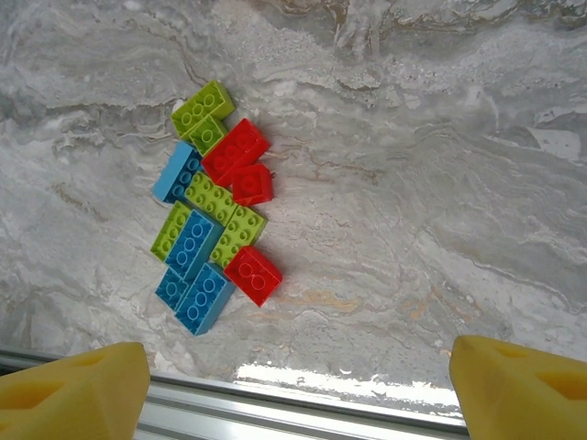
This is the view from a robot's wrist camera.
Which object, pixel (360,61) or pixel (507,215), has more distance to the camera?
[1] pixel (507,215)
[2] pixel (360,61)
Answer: 2
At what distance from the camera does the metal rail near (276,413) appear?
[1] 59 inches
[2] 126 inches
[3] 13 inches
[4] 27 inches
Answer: 3
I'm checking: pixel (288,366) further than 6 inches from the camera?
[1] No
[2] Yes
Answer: 2
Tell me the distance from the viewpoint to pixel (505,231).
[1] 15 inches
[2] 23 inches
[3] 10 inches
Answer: 3
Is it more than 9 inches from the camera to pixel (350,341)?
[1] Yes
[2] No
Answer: 1
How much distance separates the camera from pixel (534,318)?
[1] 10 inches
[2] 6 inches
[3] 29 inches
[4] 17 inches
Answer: 1
